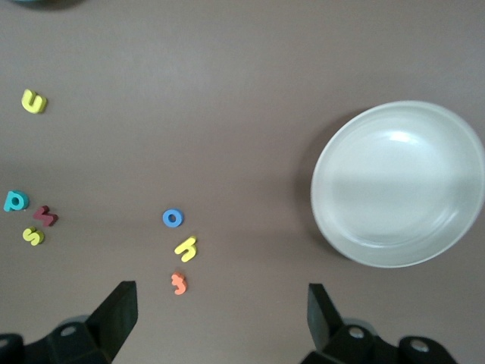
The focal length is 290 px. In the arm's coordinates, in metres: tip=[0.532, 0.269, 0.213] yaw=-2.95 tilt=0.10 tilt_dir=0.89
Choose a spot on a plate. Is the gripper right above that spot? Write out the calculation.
Plate: pixel (397, 182)
Where the gripper would land: (247, 198)
Gap right in the image ≈ 0.184 m
Gap up in the image ≈ 0.023 m
Image right, in the arm's axes = (cos(yaw), sin(yaw)) = (cos(-2.95), sin(-2.95)) = (-0.982, -0.190)
Image up, in the arm's axes = (-sin(yaw), cos(yaw)) = (0.190, -0.982)
Move = gap right × image right + gap up × image up = 0.184 × (-0.982, -0.190) + 0.023 × (0.190, -0.982) = (-0.176, -0.058) m
Goal = tip + move = (0.532, 0.269) + (-0.176, -0.058) = (0.356, 0.211) m
Length of the move = √((-0.176)² + (-0.058)²) = 0.185 m
Lined up (within 0.02 m)? 0.185 ≥ 0.02, so no
